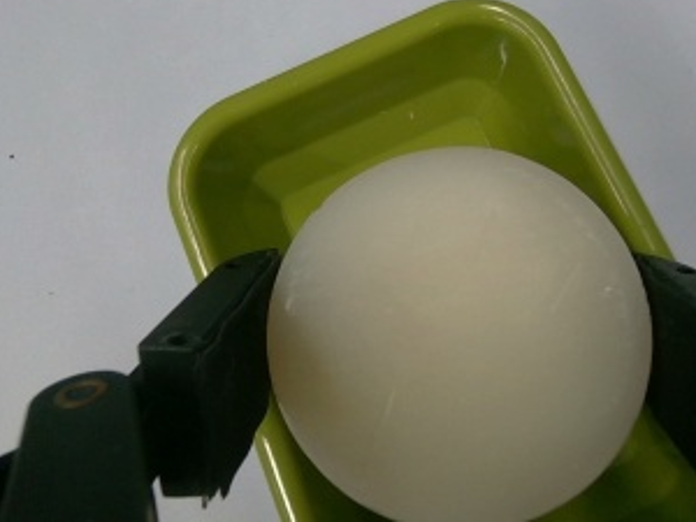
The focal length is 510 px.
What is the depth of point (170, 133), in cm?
15.4
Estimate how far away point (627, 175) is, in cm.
10.3
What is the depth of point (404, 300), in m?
0.07
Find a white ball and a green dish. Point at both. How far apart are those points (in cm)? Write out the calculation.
White ball: pixel (460, 319), depth ≈ 7.0 cm
Green dish: pixel (458, 77), depth ≈ 12.5 cm
Gap across the image ≈ 5.2 cm
Depth gap = 12.5 − 7.0 = 5.5 cm
Straight-line distance = √(gap across the image² + depth gap²) = √(5.2² + 5.5²) = 7.6 cm
